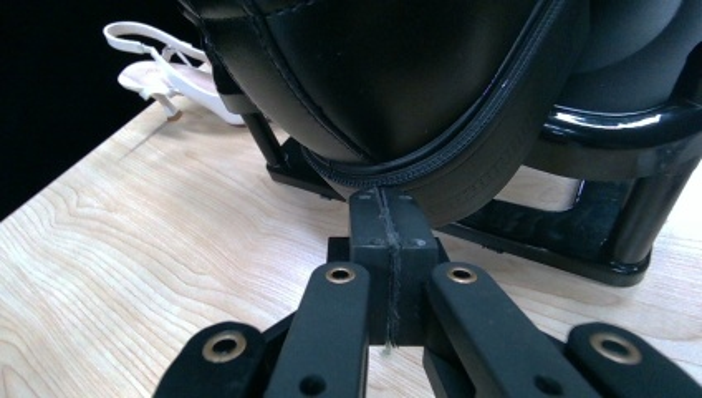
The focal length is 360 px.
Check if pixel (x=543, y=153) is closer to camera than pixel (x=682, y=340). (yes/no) yes
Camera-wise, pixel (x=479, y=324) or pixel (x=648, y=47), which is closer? pixel (x=479, y=324)
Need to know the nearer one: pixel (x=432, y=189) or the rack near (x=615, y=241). pixel (x=432, y=189)
